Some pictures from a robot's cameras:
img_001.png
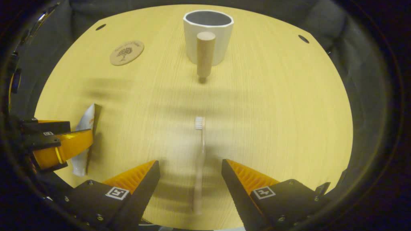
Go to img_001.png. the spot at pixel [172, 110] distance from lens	192 millimeters
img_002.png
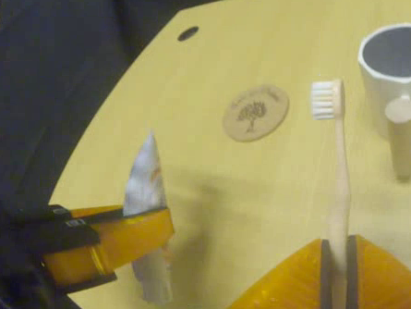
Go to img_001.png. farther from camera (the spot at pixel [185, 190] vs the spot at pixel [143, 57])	the spot at pixel [143, 57]
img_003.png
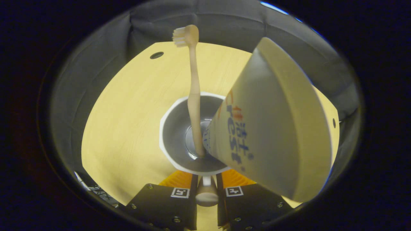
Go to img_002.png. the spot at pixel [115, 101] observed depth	607 millimeters
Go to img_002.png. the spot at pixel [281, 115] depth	345 millimeters
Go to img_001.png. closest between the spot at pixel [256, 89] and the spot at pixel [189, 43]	the spot at pixel [189, 43]
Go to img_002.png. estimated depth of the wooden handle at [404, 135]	158 millimeters
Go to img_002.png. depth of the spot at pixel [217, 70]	475 millimeters
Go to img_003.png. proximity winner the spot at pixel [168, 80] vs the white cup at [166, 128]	the white cup at [166, 128]
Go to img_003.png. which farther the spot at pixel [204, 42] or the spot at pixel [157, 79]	the spot at pixel [204, 42]
